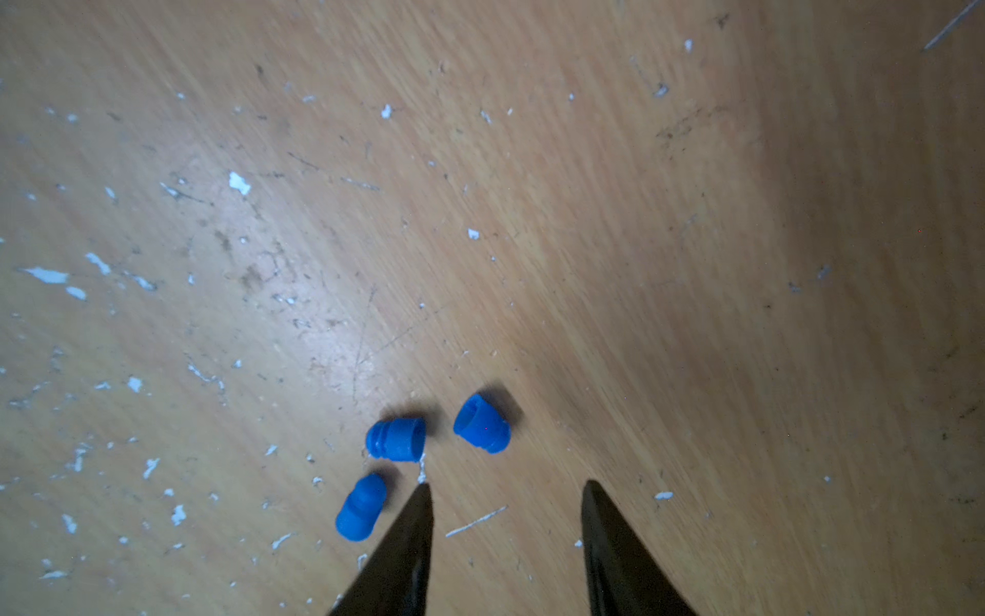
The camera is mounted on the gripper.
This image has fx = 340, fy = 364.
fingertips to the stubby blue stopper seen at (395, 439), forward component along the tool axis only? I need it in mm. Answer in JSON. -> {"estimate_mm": 33}
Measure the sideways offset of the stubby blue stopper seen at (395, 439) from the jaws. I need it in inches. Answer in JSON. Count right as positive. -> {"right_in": -1.6}
